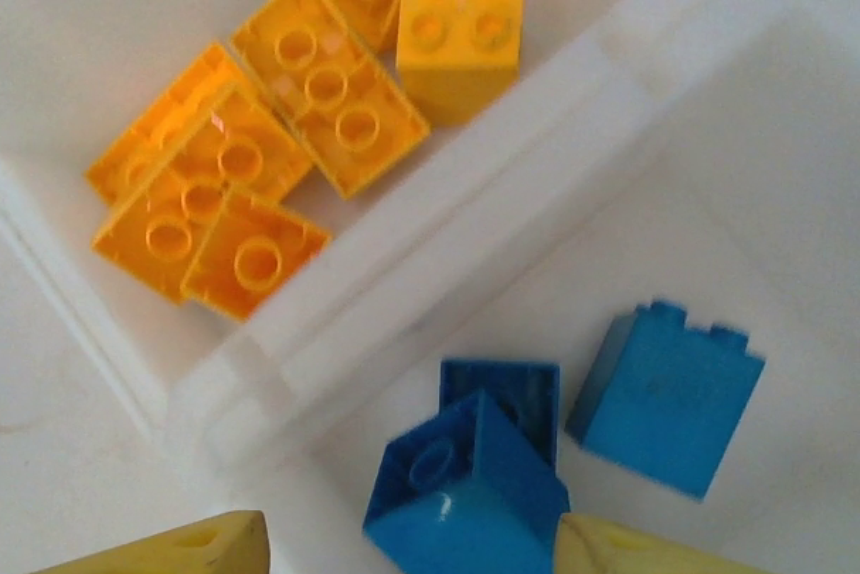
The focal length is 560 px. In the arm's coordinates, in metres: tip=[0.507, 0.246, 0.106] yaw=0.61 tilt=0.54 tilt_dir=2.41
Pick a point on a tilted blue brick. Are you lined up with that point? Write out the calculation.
Tilted blue brick: pixel (472, 518)
Going straight down, the gripper lands at: (428, 502)
Offset right in the image ≈ 0.010 m
Offset up in the image ≈ -0.003 m
Image right, in the arm's axes = (cos(yaw), sin(yaw)) = (cos(0.61), sin(0.61)) = (0.820, 0.573)
Image up, in the arm's axes = (-sin(yaw), cos(yaw)) = (-0.573, 0.820)
Move = offset right × image right + offset up × image up = 0.010 × (0.820, 0.573) + (-0.003) × (-0.573, 0.820) = (0.010, 0.003) m
New position = tip + move = (0.507, 0.246) + (0.010, 0.003) = (0.517, 0.249) m
Distance to move = √(0.010² + 0.003²) = 0.010 m
Lined up (within 0.02 m)? 0.010 < 0.02, so yes
